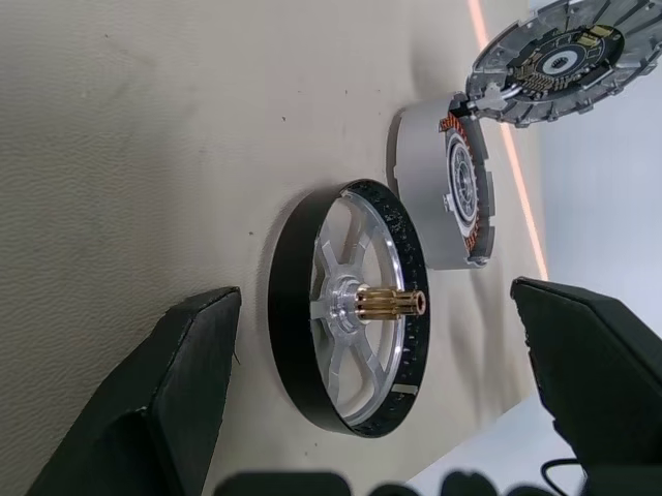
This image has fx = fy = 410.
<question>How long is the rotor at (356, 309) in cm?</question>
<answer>7.6</answer>
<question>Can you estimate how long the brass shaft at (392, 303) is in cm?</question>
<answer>2.3</answer>
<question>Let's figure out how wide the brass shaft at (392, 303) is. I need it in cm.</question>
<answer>1.0</answer>
